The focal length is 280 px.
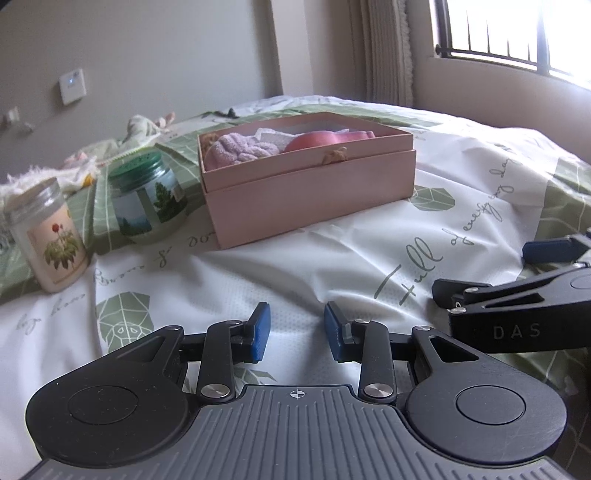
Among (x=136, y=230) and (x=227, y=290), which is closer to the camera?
(x=227, y=290)

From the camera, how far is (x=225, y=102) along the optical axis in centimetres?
138.7

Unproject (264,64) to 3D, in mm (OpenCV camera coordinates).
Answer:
(-192, -1077, 1386)

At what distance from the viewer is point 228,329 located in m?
0.094

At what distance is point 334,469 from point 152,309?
0.576 ft

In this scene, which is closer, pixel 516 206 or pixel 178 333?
pixel 178 333

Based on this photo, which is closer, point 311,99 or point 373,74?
point 311,99

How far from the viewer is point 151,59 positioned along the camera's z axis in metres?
1.047

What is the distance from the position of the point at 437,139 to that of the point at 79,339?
1.659 feet

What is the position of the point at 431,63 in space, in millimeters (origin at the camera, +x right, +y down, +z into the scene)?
(836, -1124, 1287)

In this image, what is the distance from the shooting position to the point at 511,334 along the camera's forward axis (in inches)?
3.51

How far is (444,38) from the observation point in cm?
116.5

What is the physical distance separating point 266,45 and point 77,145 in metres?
1.211

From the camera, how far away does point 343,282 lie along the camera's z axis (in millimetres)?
177

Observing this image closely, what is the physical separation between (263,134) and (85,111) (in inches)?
54.77

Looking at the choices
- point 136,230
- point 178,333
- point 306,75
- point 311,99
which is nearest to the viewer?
point 178,333

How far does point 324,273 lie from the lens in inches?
7.20

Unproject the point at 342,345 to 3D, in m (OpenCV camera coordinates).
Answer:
(0.017, 0.038, 0.097)

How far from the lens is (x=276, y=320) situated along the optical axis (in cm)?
16.2

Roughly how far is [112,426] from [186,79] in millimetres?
1594

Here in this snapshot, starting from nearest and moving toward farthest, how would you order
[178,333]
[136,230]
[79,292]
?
1. [178,333]
2. [79,292]
3. [136,230]

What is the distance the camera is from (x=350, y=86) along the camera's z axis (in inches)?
68.91

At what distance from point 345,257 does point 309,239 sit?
36 millimetres
